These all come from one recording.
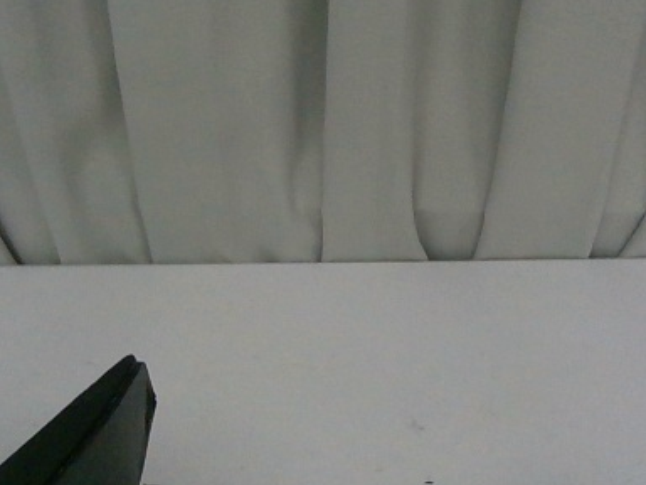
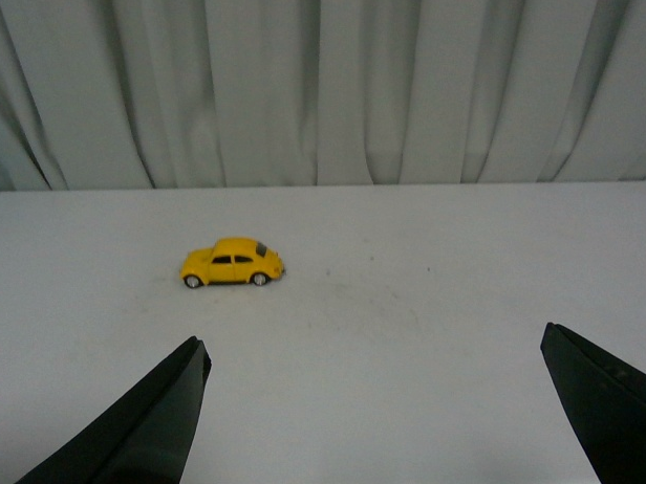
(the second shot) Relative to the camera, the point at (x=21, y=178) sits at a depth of 0.659 m.
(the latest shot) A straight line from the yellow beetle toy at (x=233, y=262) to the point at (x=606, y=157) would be 0.602 m long.
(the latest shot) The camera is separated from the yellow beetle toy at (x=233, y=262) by 0.468 m.
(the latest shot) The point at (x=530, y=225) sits 0.648 m from the camera.
